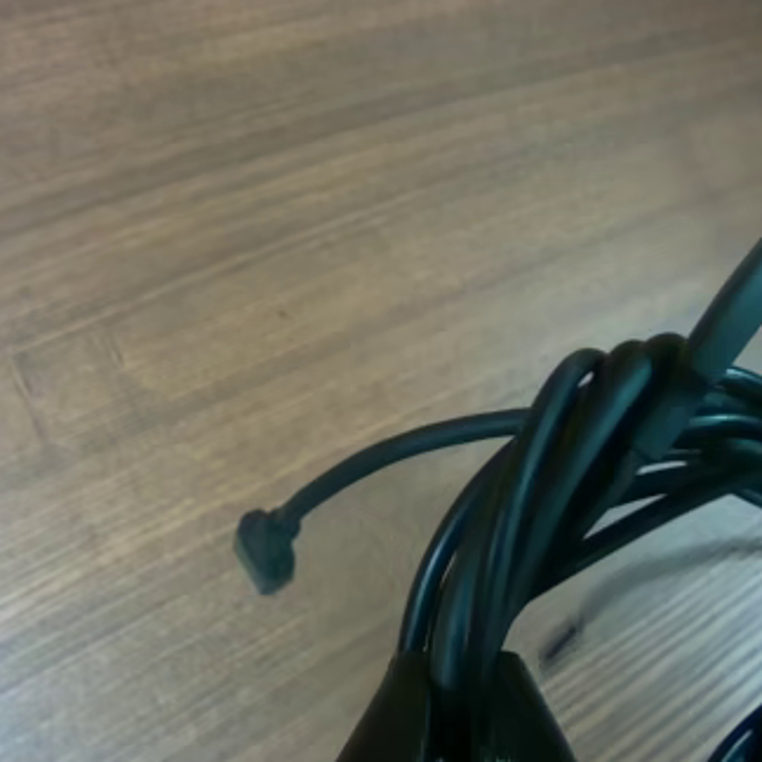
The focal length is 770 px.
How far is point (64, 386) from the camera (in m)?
0.31
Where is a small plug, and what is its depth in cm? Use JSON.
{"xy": [266, 535], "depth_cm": 31.4}
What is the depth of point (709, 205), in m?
0.45
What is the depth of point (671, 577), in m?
0.38
